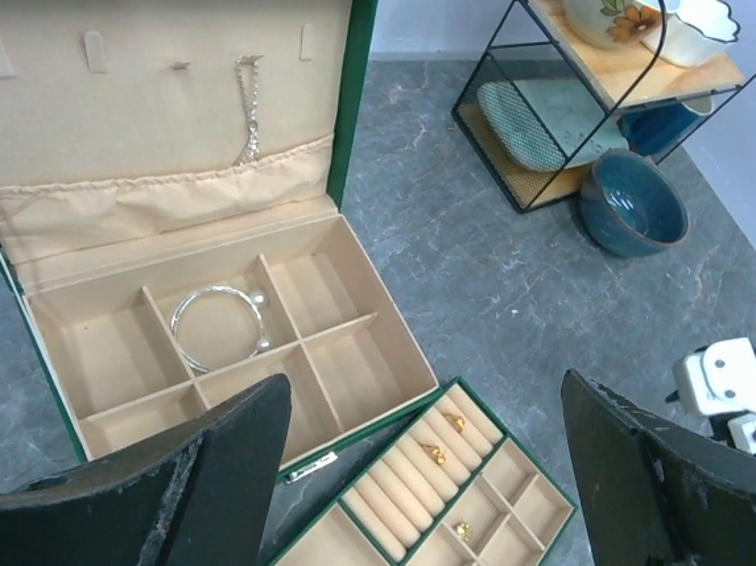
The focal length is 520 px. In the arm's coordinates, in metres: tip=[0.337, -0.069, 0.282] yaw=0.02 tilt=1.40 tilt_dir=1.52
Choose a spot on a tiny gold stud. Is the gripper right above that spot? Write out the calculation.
Tiny gold stud: pixel (432, 449)
Spot straight below the gripper: (289, 515)
Error right in the image ≈ 0.103 m
Error up in the image ≈ 0.054 m
Image right, in the arm's axes = (cos(yaw), sin(yaw)) = (cos(0.02), sin(0.02)) = (1.000, 0.020)
Image up, in the arm's axes = (-sin(yaw), cos(yaw)) = (-0.020, 1.000)
Move = error right * image right + error up * image up = 0.103 * (1.000, 0.020) + 0.054 * (-0.020, 1.000) = (0.102, 0.056) m
New position = tip + move = (0.337, -0.069) + (0.102, 0.056) = (0.439, -0.013) m
Length of the move = sqrt(0.102^2 + 0.056^2) = 0.116 m
Lined up (within 0.02 m)? 0.116 >= 0.02, so no
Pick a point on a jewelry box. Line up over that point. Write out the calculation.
Jewelry box: pixel (432, 544)
Spot straight below the gripper: (289, 515)
Error right in the image ≈ 0.110 m
Error up in the image ≈ -0.015 m
Image right, in the arm's axes = (cos(yaw), sin(yaw)) = (cos(0.02), sin(0.02)) = (1.000, 0.020)
Image up, in the arm's axes = (-sin(yaw), cos(yaw)) = (-0.020, 1.000)
Move = error right * image right + error up * image up = 0.110 * (1.000, 0.020) + (-0.015) * (-0.020, 1.000) = (0.110, -0.013) m
New position = tip + move = (0.337, -0.069) + (0.110, -0.013) = (0.447, -0.082) m
Length of the move = sqrt(0.110^2 + (-0.013)^2) = 0.111 m
Already lined up (within 0.02 m)? 0.111 >= 0.02, so no
